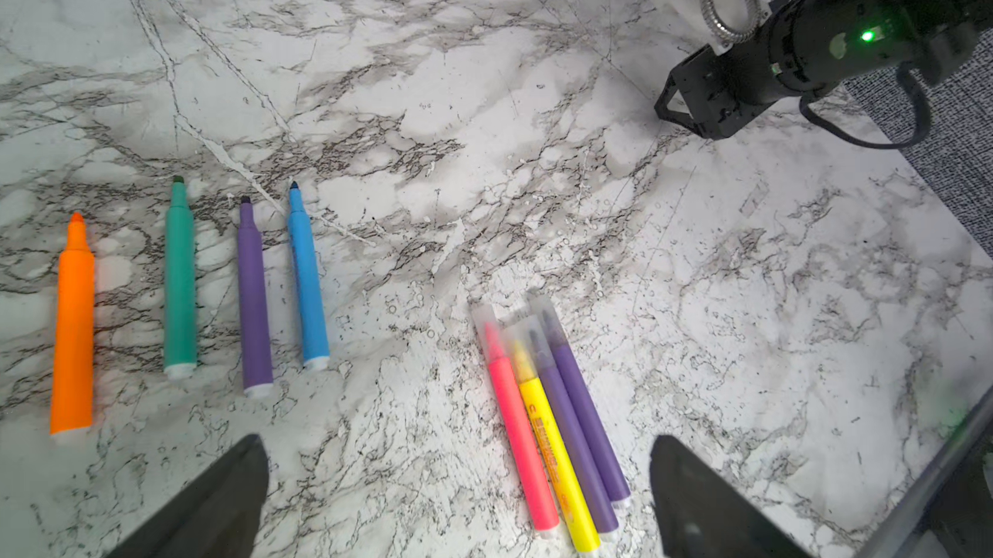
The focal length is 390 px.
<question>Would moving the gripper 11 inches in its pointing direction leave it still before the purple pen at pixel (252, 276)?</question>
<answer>No</answer>
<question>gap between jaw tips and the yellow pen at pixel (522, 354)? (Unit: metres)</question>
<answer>0.177</answer>
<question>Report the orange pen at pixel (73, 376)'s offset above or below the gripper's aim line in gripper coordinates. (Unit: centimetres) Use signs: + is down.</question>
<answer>6.7</answer>
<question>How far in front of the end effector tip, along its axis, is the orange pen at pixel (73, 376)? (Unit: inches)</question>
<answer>3.4</answer>
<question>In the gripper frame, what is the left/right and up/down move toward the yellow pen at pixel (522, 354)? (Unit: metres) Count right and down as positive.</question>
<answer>0.045, 0.100</answer>
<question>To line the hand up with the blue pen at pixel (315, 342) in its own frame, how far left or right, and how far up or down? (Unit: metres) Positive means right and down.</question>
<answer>-0.084, 0.075</answer>
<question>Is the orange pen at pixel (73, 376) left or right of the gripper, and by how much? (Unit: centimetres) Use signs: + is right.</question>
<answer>-19.8</answer>
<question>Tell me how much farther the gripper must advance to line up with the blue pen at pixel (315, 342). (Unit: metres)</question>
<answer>0.120</answer>
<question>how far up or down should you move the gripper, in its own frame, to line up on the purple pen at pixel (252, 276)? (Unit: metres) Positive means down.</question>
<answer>0.046</answer>
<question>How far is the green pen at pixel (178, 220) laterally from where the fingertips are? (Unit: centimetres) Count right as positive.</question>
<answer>-17.3</answer>
